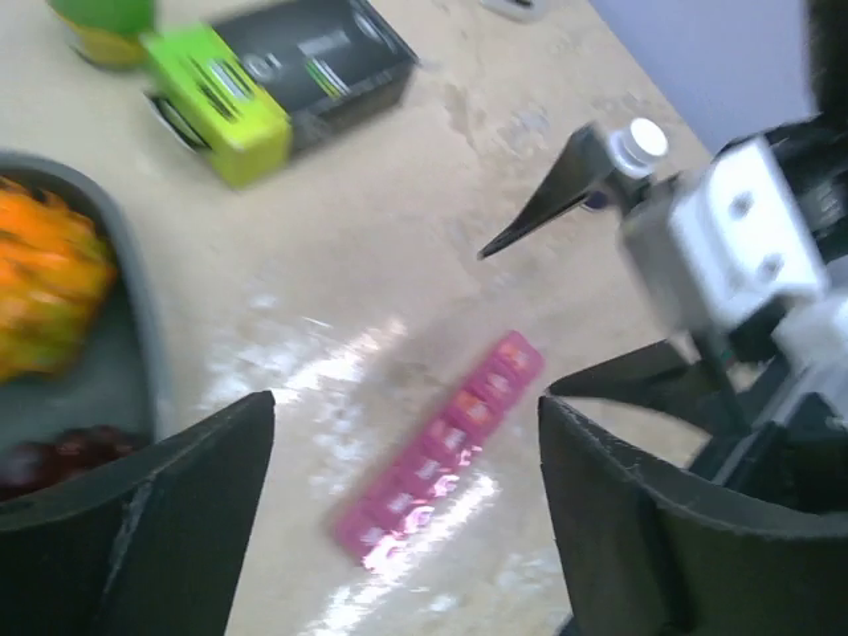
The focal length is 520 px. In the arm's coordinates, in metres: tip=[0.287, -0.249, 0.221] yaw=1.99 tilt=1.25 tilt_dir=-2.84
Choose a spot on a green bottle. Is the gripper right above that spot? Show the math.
Green bottle: at (107, 29)
Where the gripper would land: (305, 476)
Offset right in the picture ≈ -0.162 m
Offset up in the picture ≈ 0.279 m
Picture right, in the arm's axes = (cos(yaw), sin(yaw)) = (cos(1.99), sin(1.99)) = (-0.407, 0.913)
Picture up, in the arm's axes = (-sin(yaw), cos(yaw)) = (-0.913, -0.407)
Move = offset right * picture right + offset up * picture up = -0.162 * (-0.407, 0.913) + 0.279 * (-0.913, -0.407) = (-0.189, -0.261) m
New position = tip + move = (0.287, -0.249) + (-0.189, -0.261) = (0.098, -0.510) m
Distance to move = sqrt((-0.189)^2 + (-0.261)^2) = 0.322 m
Lined up (within 0.02 m)? 0.322 >= 0.02, so no
